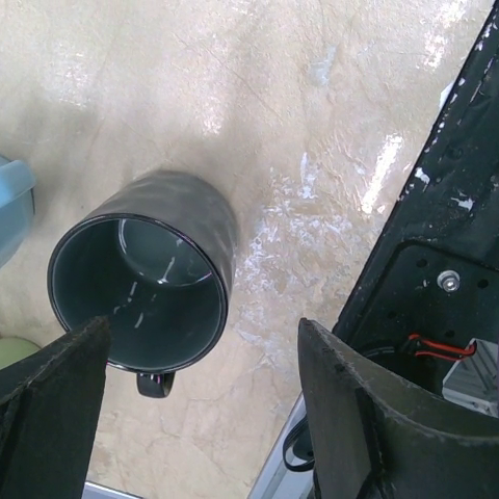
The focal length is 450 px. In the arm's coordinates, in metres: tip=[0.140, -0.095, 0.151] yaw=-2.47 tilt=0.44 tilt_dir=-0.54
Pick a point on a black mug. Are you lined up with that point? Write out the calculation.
Black mug: pixel (141, 264)
Where the gripper would land: (250, 197)
Gap right in the picture ≈ -0.071 m
Gap up in the picture ≈ -0.048 m
Picture right, in the arm's axes = (cos(yaw), sin(yaw)) = (cos(-2.47), sin(-2.47)) = (-0.783, -0.622)
Picture up, in the arm's axes = (-sin(yaw), cos(yaw)) = (0.622, -0.783)
Move = gap right * picture right + gap up * picture up = -0.071 * (-0.783, -0.622) + (-0.048) * (0.622, -0.783) = (0.026, 0.082) m
Goal = tip + move = (0.140, -0.095) + (0.026, 0.082) = (0.166, -0.013) m
Length of the move = sqrt(0.026^2 + 0.082^2) = 0.086 m
Lined up (within 0.02 m)? 0.086 >= 0.02, so no
